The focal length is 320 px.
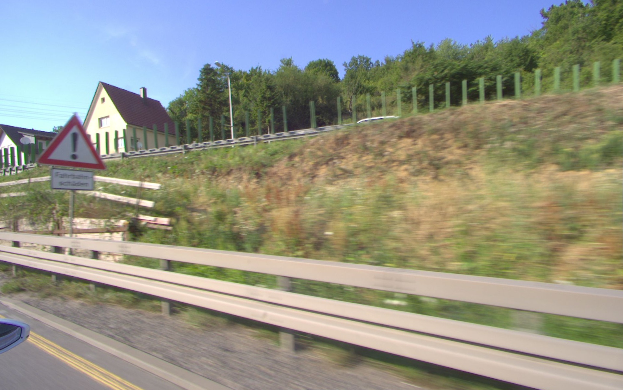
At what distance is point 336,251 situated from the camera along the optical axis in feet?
19.2

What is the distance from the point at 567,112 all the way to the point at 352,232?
28.0 ft

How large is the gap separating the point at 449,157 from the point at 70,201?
11602 millimetres

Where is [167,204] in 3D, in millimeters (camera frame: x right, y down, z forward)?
(-4235, 108, 9318)

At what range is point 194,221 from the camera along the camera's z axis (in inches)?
336

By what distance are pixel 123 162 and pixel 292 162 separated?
10.8 meters

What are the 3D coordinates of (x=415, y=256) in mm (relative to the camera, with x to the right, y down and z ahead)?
(1629, 837, 5032)

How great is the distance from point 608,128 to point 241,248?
9.82 m

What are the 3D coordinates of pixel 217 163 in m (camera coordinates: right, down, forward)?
(-4.21, -1.61, 14.16)

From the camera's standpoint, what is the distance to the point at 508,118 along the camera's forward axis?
9876mm

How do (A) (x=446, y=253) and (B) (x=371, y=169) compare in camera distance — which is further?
(B) (x=371, y=169)

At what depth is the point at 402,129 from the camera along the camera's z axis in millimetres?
10860

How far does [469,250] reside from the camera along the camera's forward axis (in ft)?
16.4

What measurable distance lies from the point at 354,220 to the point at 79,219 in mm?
8396

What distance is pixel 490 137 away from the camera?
8.89 meters

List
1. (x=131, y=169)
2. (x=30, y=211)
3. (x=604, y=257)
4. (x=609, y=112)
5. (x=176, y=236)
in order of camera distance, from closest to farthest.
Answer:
(x=604, y=257) → (x=176, y=236) → (x=609, y=112) → (x=30, y=211) → (x=131, y=169)

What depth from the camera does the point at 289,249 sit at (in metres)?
6.55

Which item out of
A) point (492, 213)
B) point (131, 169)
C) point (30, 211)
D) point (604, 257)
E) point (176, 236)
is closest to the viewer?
point (604, 257)

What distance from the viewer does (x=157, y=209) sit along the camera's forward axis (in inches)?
359

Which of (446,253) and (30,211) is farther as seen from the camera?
(30,211)

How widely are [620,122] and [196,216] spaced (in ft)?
37.3

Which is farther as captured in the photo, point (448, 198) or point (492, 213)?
point (448, 198)

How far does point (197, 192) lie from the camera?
35.6 feet
